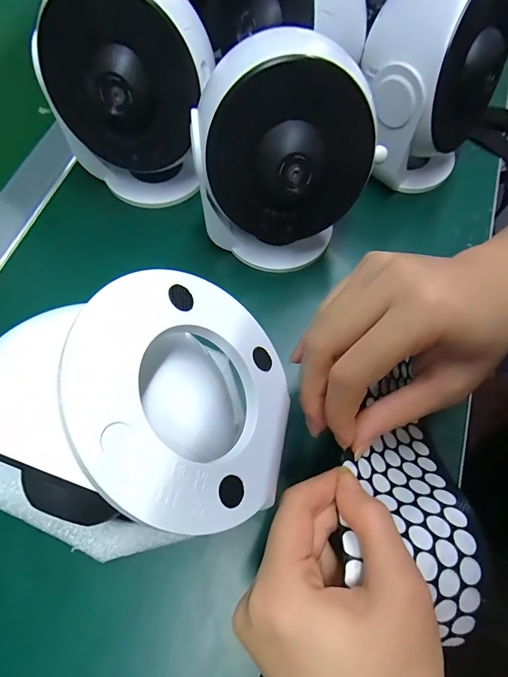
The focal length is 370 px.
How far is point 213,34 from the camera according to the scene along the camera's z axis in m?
0.311

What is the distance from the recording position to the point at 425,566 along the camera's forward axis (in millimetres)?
138

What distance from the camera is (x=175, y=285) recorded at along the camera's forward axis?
13.1 cm

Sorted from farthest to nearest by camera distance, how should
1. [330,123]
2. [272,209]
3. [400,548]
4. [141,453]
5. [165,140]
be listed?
[165,140] > [272,209] > [330,123] > [400,548] > [141,453]

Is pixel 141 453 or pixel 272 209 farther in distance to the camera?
pixel 272 209

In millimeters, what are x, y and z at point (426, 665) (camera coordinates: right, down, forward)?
(53, 101, 104)

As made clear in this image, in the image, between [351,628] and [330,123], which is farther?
[330,123]

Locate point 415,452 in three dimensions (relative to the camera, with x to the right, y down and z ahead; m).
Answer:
(0.085, 0.060, 0.187)

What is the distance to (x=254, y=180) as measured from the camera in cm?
23.0

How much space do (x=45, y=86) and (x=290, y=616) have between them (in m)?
0.317

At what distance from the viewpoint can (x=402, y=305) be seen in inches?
5.30

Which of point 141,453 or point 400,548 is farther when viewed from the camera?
point 400,548

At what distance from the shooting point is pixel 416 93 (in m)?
0.242

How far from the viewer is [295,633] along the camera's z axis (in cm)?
10.6

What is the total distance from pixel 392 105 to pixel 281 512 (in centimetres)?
26.3

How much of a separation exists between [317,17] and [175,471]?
0.904 feet

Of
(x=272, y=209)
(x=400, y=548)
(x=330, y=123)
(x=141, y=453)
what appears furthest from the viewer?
(x=272, y=209)

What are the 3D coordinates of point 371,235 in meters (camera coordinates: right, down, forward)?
(0.096, -0.082, 0.308)

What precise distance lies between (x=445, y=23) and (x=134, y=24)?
0.608 feet

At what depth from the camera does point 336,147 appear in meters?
0.219

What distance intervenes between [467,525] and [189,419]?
0.127 m

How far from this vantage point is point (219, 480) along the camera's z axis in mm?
114

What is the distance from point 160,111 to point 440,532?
29.0 cm
